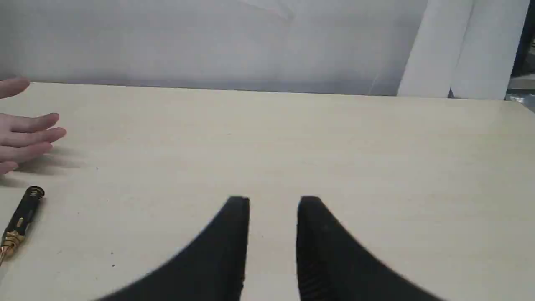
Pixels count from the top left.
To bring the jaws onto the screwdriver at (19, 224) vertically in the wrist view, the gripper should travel 128 millimetres down.
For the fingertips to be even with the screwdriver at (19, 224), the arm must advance 188 millimetres.
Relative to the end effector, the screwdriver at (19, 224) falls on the left.
